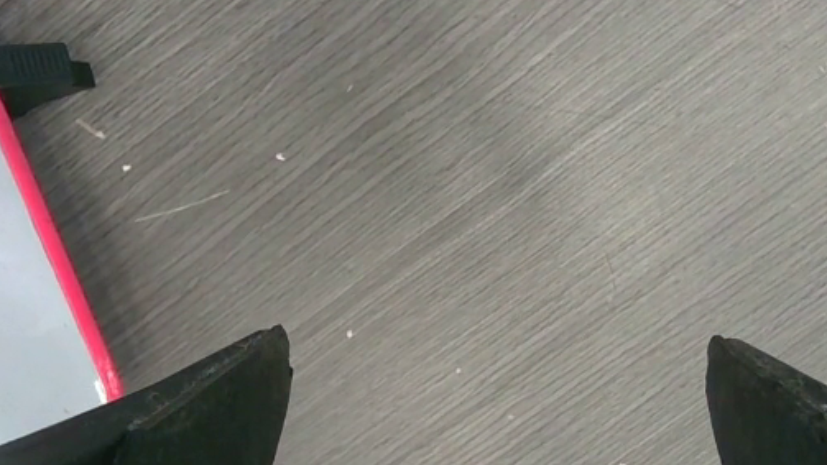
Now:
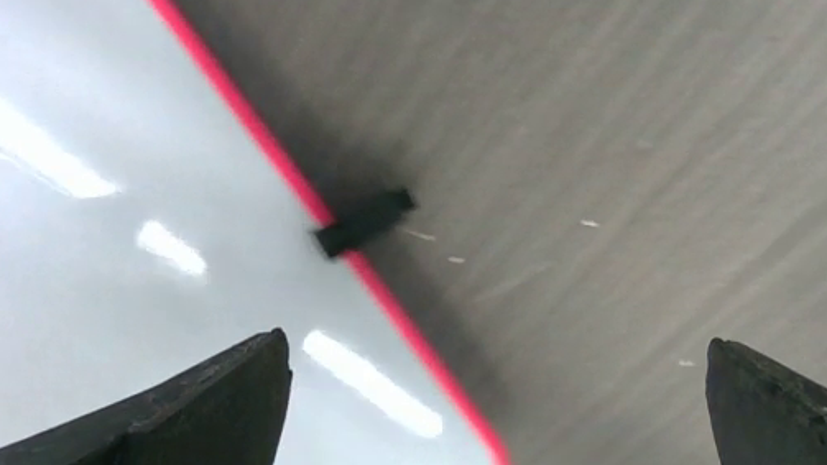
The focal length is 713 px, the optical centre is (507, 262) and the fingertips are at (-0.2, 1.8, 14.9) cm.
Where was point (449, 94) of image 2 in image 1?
out of view
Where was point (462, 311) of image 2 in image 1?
[118, 231]
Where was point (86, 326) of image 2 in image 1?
out of view
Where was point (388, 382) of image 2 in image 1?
[15, 293]
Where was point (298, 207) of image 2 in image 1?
out of view
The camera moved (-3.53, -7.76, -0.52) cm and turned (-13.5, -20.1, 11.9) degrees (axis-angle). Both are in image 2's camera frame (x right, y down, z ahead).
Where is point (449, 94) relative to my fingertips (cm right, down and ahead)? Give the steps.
Same point in image 1: out of view, so can't triangulate
Estimated depth: about 25.2 cm
Right of the camera = (x - centre x) * depth / focal length = (449 - 507) * 25.2 / 713 = -2.0 cm
Down from the camera = (y - centre y) * depth / focal length = (94 - 262) * 25.2 / 713 = -5.9 cm
From the fingertips = (right, down, depth) - fingertips = (-2.0, -5.9, 25.2) - (-0.2, 1.8, 14.9) = (-1.8, -7.7, 10.3) cm
Between the fingers? no
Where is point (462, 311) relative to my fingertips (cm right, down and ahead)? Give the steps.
Same point in image 1: (118, 231)
Lens distortion: small
Corrected for the turn = (118, 231) rotated by (13.5, 20.1, -11.9) degrees = (379, 121)
Shift in y = 121 - 311 = -190 px
Pixels from centre = 121 - 262 = -141 px
Depth = (focal length * move down - pixels from centre * move ahead) / shift = (713 * (-7.76) - (-141) * (-0.52)) / (-190) = (-5532.88 - 73.32) / (-190) = -5606.2 / (-190) = 29.5 cm
Right of the camera = (x - centre x) * depth / focal length = (462 - 507) * 29.5 / 713 = -1.9 cm
Down from the camera = (y - centre y) * depth / focal length = (311 - 262) * 29.5 / 713 = 2.0 cm
From the fingertips = (right, down, depth) - fingertips = (-1.9, 2.0, 29.5) - (-0.2, 1.8, 14.9) = (-1.7, 0.2, 14.6) cm
Between the fingers? no
